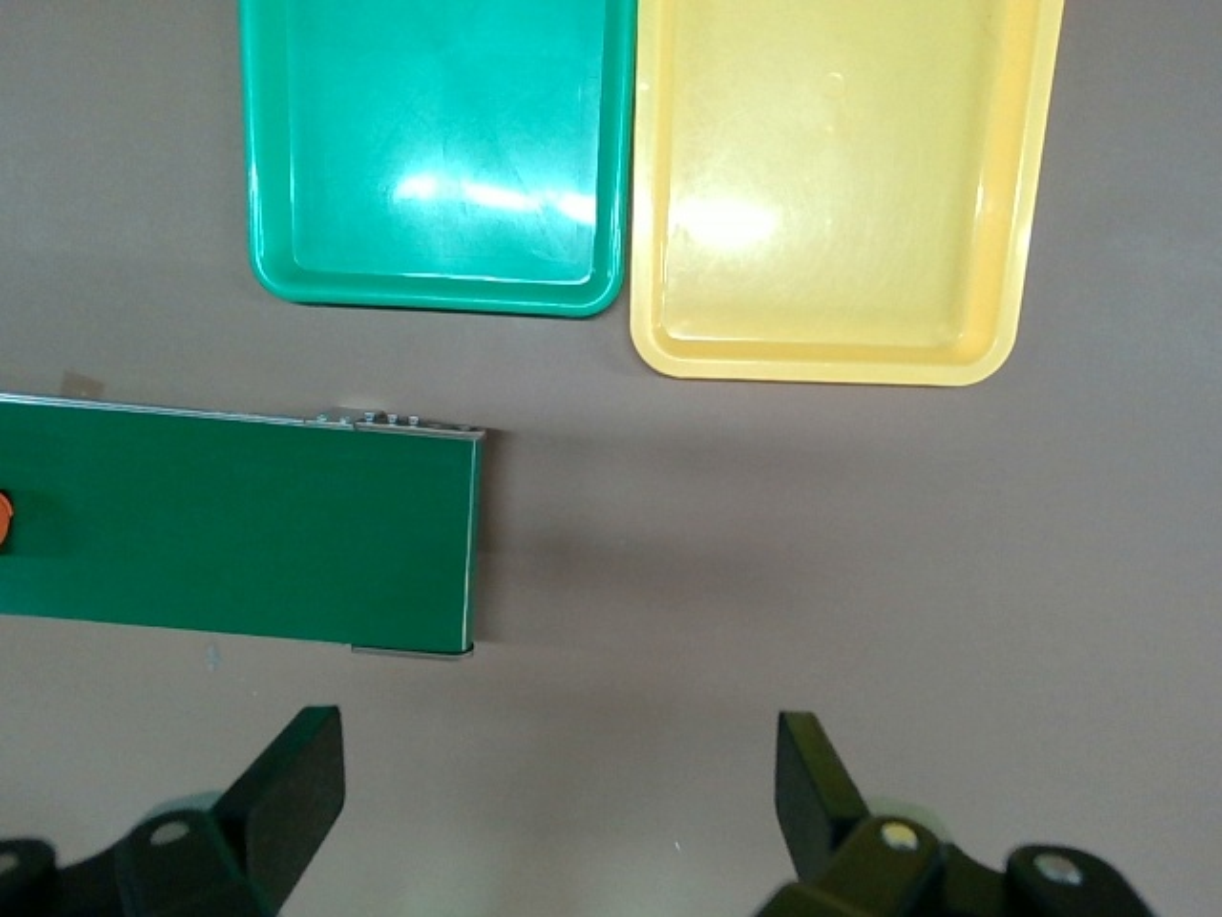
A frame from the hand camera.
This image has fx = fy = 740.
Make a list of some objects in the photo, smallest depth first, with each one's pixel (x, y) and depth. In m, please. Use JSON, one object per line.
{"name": "green plastic tray", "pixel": [358, 533], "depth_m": 0.489}
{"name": "green plastic tray", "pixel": [461, 155], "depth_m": 0.504}
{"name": "yellow plastic tray", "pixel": [827, 190], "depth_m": 0.507}

